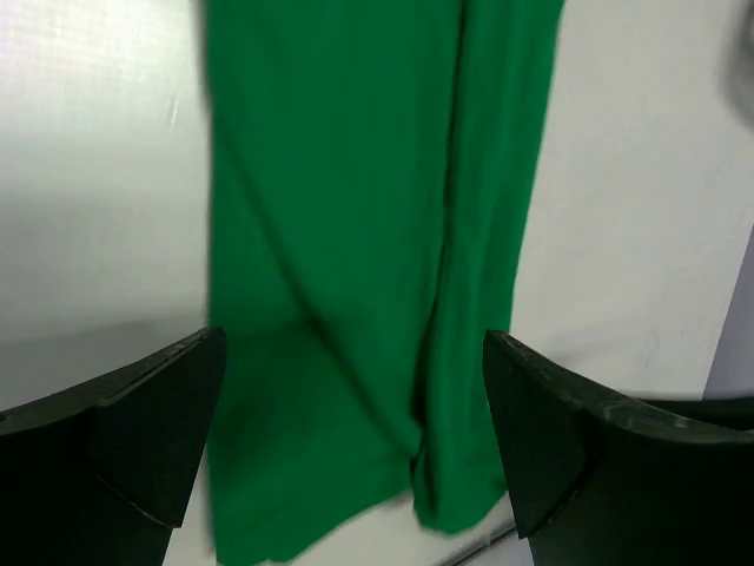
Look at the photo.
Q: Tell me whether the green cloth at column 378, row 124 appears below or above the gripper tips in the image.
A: In the image, the green cloth at column 378, row 124 is above the gripper tips.
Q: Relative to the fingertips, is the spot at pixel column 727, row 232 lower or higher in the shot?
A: The spot at pixel column 727, row 232 is higher in the shot.
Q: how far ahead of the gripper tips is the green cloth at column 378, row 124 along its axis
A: Looks like 10.3 cm.
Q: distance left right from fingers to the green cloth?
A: 0.9 cm to the right or so.
